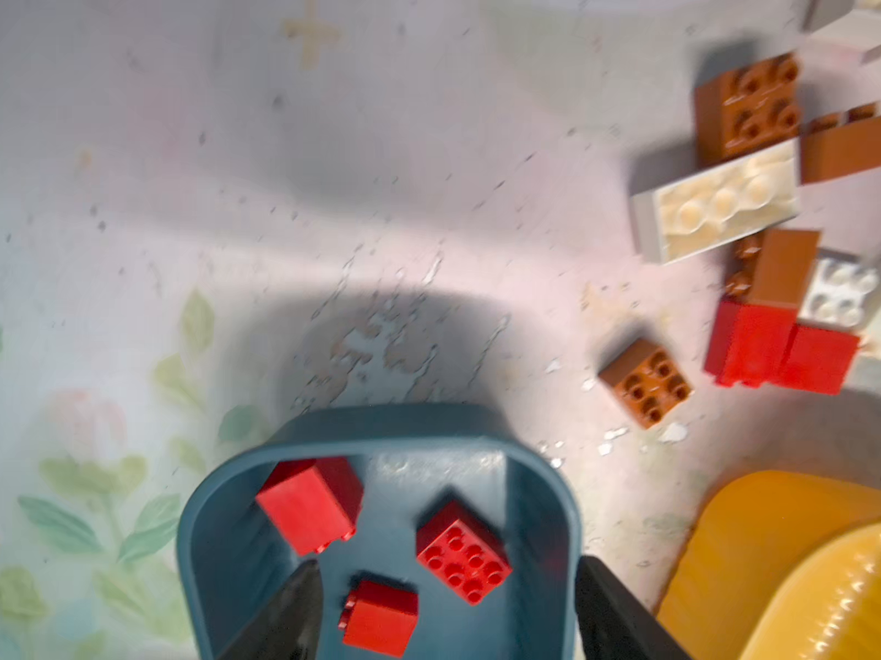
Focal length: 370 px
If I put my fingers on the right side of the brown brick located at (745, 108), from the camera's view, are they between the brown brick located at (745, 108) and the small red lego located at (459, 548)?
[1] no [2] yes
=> [1]
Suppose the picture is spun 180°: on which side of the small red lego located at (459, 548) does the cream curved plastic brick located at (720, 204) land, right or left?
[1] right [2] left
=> [2]
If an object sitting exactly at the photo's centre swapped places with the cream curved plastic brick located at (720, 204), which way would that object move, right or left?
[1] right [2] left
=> [1]
